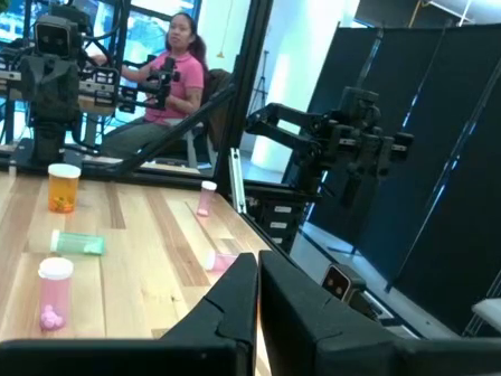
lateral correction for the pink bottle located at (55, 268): left
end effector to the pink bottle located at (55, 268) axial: 17.9 cm
